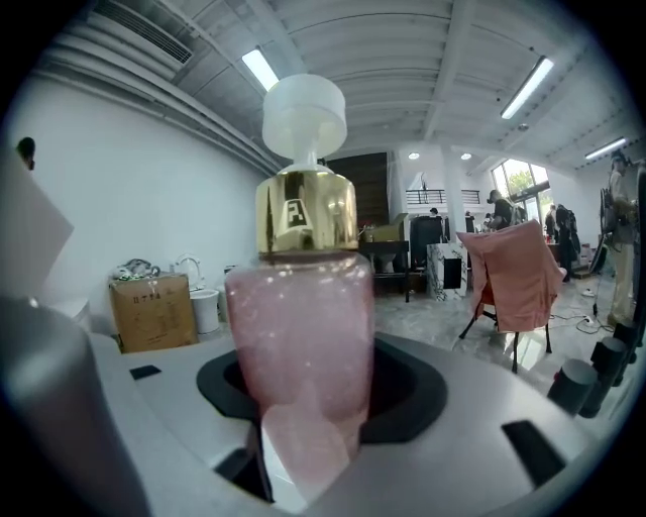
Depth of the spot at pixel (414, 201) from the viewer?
Approximately 727.3 cm.

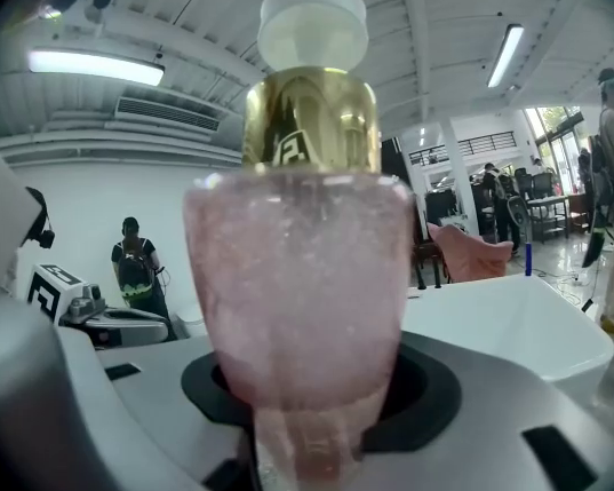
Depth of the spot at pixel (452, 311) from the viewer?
Approximately 61.8 cm.

